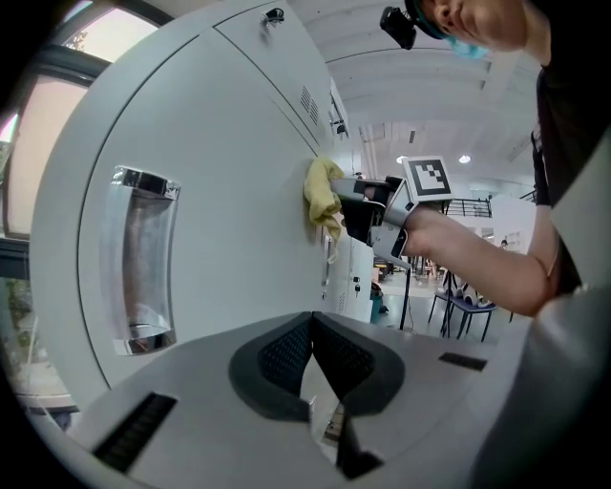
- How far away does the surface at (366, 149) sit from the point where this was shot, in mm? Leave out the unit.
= 4523
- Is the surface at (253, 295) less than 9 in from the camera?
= Yes
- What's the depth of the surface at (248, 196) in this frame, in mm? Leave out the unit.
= 128
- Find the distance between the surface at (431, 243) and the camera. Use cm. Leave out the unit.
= 15.8
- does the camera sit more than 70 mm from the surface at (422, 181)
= Yes
